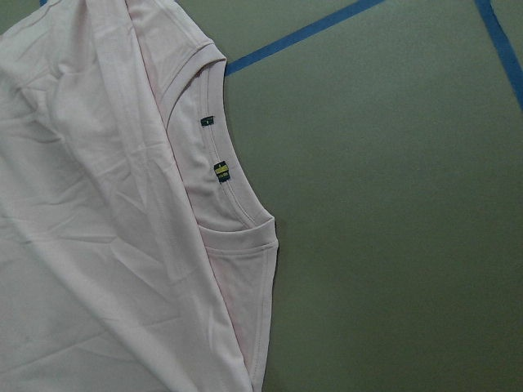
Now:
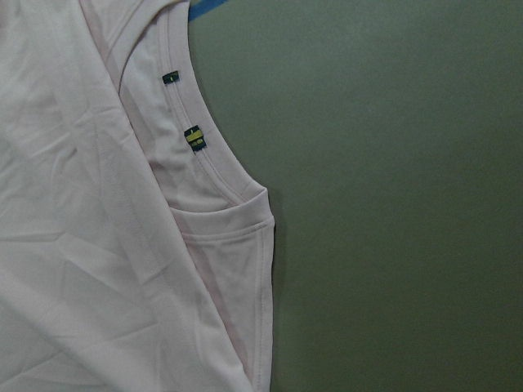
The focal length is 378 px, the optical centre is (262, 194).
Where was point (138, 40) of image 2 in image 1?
[184, 89]
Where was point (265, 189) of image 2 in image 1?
[272, 217]
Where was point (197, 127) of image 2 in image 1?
[224, 163]
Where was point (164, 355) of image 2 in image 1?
[184, 343]
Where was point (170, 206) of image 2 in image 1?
[198, 224]
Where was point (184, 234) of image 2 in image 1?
[207, 248]
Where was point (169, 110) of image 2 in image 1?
[204, 147]
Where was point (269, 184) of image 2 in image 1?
[277, 214]
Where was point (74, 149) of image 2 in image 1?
[129, 172]
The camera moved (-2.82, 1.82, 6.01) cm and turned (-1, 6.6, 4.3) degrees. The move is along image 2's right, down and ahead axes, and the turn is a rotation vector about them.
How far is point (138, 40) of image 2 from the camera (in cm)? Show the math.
Same point in image 1: (184, 89)
Lens distortion: small
With the camera's turn undone = (184, 89) rotated by (1, -6.6, -4.3) degrees = (128, 86)
Disparity in y = 86 − 40 = 46 px
Pixels from centre = 86 − 194 = -108 px
Depth = (focal length × move down − pixels from centre × move ahead) / disparity = (378 × 1.82 − (-108) × 6.01) / 46 = (687.96 − (-649.08)) / 46 = 1337.04 / 46 = 29.1 cm
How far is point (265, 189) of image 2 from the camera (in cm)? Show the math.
Same point in image 1: (272, 217)
Lens distortion: small
With the camera's turn undone = (272, 217) rotated by (1, -6.6, -4.3) degrees = (230, 211)
Disparity in x = 230 − 265 = -35 px
Pixels from centre = 230 − 262 = -32 px
Depth = (focal length × move right − pixels from centre × move ahead) / disparity = (378 × (-2.82) − (-32) × 6.01) / (-35) = (-1065.96 − (-192.32)) / (-35) = -873.64 / (-35) = 25.0 cm
